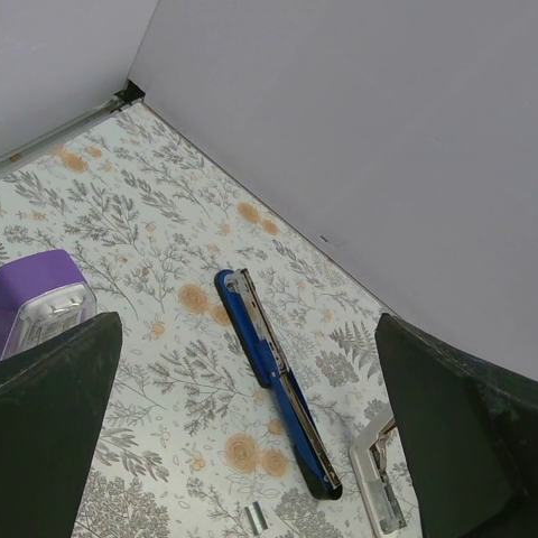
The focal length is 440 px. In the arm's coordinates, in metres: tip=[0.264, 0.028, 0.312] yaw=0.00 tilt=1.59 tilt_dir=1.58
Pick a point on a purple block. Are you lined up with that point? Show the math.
Purple block: pixel (17, 315)
Going straight down, the gripper lands at: (37, 505)
Error right in the picture: about -0.067 m
Error up in the picture: about 0.038 m
Picture right, in the arm's axes = (cos(yaw), sin(yaw)) = (cos(0.00), sin(0.00)) = (1.000, 0.000)
Picture up, in the arm's axes = (-sin(yaw), cos(yaw)) = (0.000, 1.000)
Move = error right * picture right + error up * picture up = -0.067 * (1.000, 0.000) + 0.038 * (0.000, 1.000) = (-0.067, 0.038) m
New position = tip + move = (0.264, 0.028) + (-0.067, 0.038) = (0.197, 0.066) m
Length of the move = sqrt((-0.067)^2 + 0.038^2) = 0.077 m
Lined up (within 0.02 m)? 0.077 >= 0.02, so no
